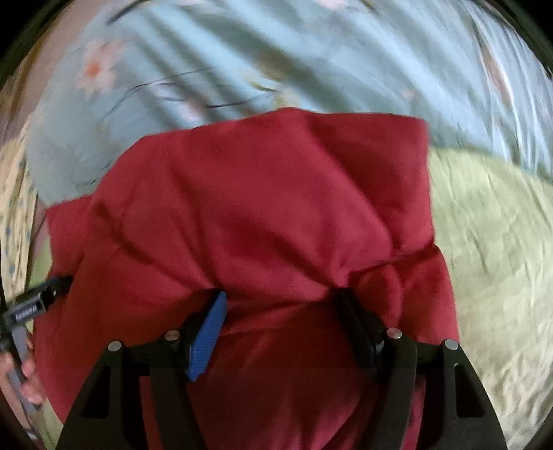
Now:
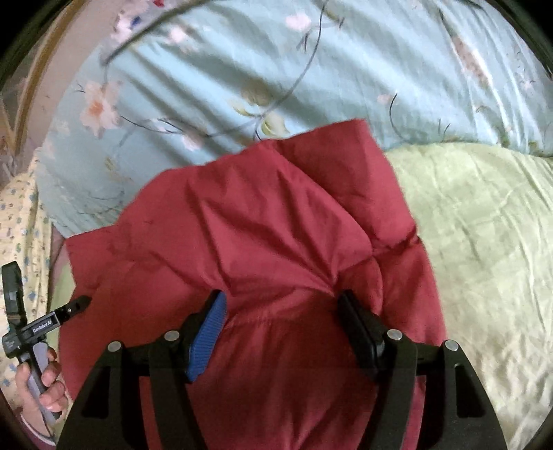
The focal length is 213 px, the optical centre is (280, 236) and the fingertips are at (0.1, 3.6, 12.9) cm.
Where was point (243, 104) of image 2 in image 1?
[256, 75]
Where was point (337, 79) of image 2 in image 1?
[363, 65]
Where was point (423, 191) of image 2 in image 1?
[438, 195]
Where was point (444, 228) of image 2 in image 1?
[456, 237]
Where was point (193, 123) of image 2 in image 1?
[197, 90]
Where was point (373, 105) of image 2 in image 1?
[396, 98]
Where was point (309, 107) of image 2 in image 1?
[328, 90]
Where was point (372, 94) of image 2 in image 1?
[397, 87]
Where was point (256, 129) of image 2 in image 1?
[265, 104]
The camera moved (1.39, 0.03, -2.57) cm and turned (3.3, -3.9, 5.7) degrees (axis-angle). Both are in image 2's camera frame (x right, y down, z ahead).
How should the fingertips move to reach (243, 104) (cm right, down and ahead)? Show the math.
Match in image 1: (256, 75)
Lens distortion: too large to triangulate
Depth by eye ≈ 20.7 cm
Right of the camera ≈ -4.1 cm
Down from the camera ≈ -15.0 cm
Offset = (right, down, depth) − fingertips = (-4.1, -15.0, 20.7) − (0.1, 3.6, 12.9) = (-4.2, -18.6, 7.8) cm
Between the fingers? no
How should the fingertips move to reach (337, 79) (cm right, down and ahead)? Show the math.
Match in image 1: (363, 65)
Lens distortion: too large to triangulate
Depth by eye ≈ 17.8 cm
Right of the camera ≈ 6.2 cm
Down from the camera ≈ -17.0 cm
Offset = (right, down, depth) − fingertips = (6.2, -17.0, 17.8) − (0.1, 3.6, 12.9) = (6.1, -20.6, 4.9) cm
Between the fingers? no
